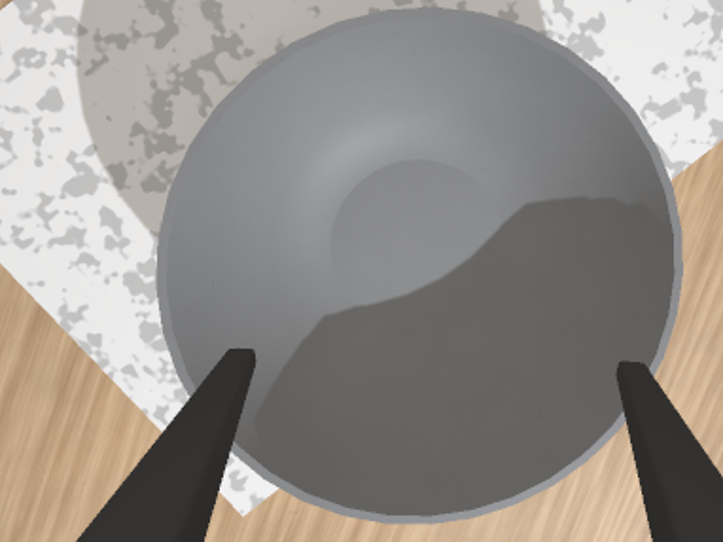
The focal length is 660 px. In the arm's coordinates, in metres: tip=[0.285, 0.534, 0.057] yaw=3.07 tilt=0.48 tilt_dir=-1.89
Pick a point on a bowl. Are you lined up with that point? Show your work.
Bowl: pixel (421, 262)
Spot straight below the gripper: (398, 236)
Gap right in the picture ≈ 0.010 m
Gap up in the picture ≈ -0.010 m
Picture right, in the arm's axes = (cos(yaw), sin(yaw)) = (cos(3.07), sin(3.07)) = (-0.997, 0.072)
Picture up, in the arm's axes = (-sin(yaw), cos(yaw)) = (-0.072, -0.997)
Move = gap right · picture right + gap up · picture up = 0.010 · (-0.997, 0.072) + (-0.010) · (-0.072, -0.997) = (-0.009, 0.011) m
Target = tip + move = (0.285, 0.534) + (-0.009, 0.011) = (0.276, 0.545) m
Distance to move = √((-0.009)² + 0.011²) = 0.014 m
Lined up (within 0.02 m)? 0.014 < 0.02, so yes
